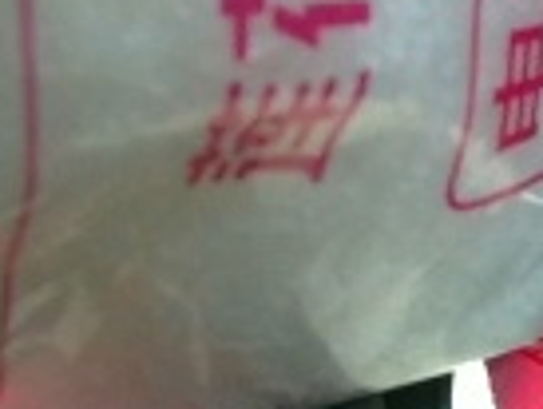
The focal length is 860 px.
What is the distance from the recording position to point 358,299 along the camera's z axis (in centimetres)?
6.8

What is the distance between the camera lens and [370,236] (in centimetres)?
6.6

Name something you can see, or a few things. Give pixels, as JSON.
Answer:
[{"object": "printed bag wall", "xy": [85, 61]}]

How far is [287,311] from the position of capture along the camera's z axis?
0.067m

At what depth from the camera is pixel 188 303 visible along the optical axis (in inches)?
2.55

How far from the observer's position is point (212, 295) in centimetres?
6.5

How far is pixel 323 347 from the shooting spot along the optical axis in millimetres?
69

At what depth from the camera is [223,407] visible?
6.9 cm

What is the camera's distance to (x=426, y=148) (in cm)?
6.4
